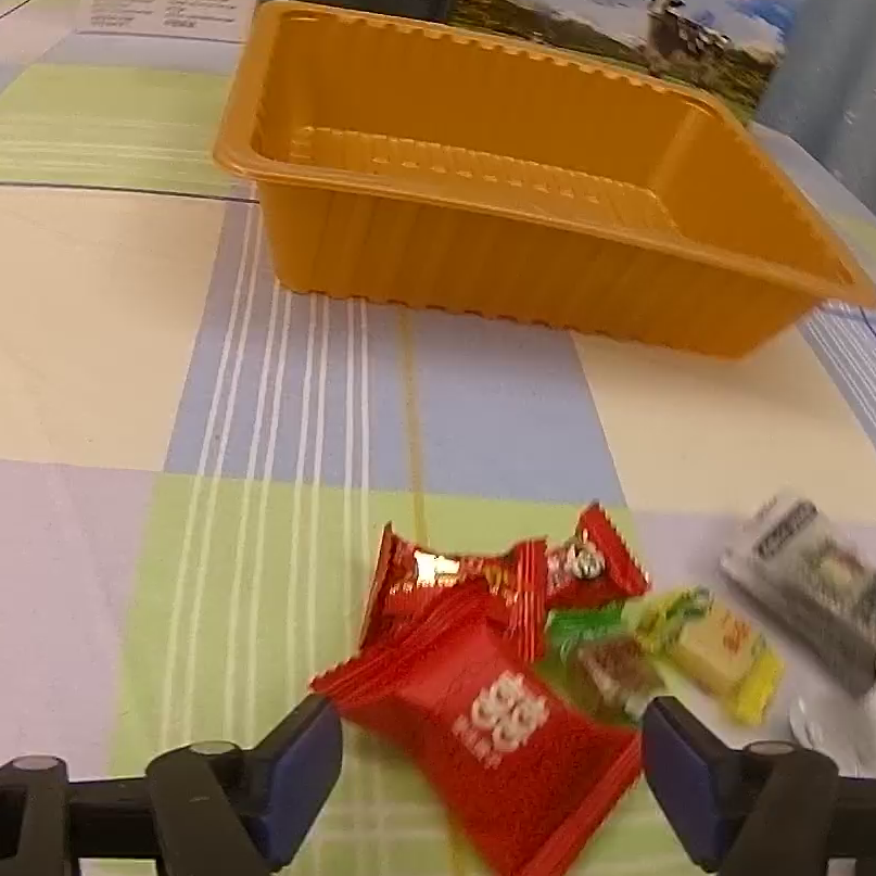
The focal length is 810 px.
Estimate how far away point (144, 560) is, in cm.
19.9
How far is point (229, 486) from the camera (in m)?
0.224
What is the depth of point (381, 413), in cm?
26.5
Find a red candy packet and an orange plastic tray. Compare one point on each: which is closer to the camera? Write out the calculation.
Red candy packet: pixel (525, 770), depth ≈ 16.7 cm
Orange plastic tray: pixel (422, 134), depth ≈ 41.2 cm
Comparison: 16.7 < 41.2
Closer to the camera: red candy packet
